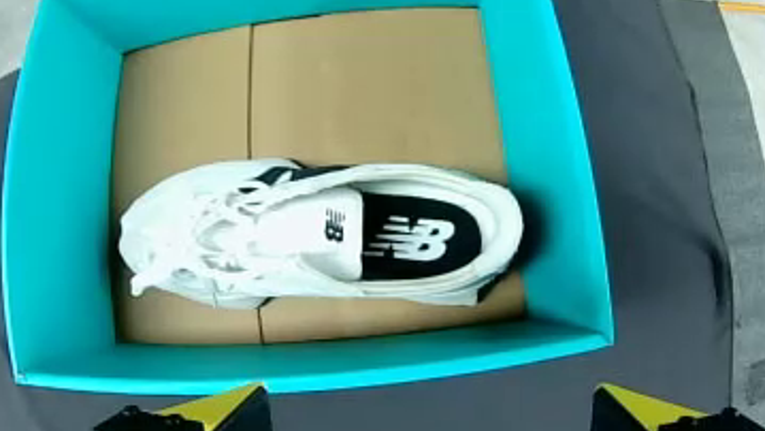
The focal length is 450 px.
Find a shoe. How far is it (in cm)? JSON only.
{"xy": [226, 235], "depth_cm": 25.5}
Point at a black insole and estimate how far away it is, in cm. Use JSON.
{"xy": [416, 237], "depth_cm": 30.2}
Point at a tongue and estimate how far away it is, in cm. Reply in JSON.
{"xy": [318, 227], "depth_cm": 25.5}
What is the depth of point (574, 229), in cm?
24.6
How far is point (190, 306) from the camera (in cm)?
32.6
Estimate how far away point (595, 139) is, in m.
0.378
